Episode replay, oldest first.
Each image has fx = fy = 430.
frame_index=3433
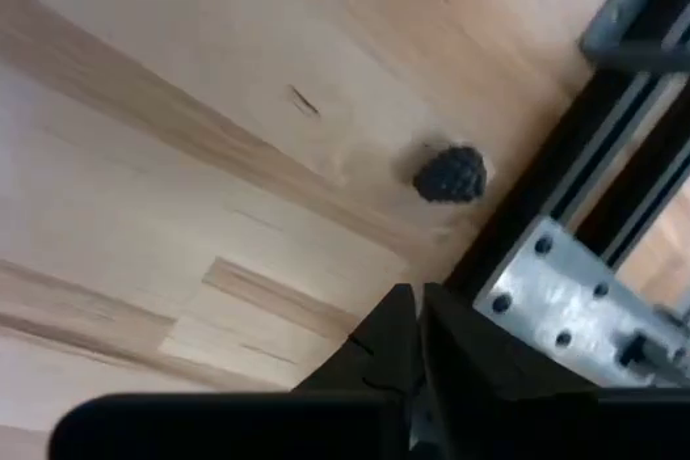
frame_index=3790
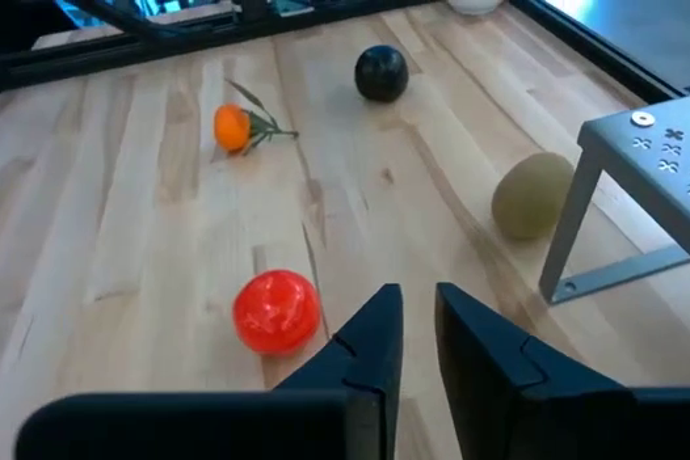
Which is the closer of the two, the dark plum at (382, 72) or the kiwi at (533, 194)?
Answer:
kiwi
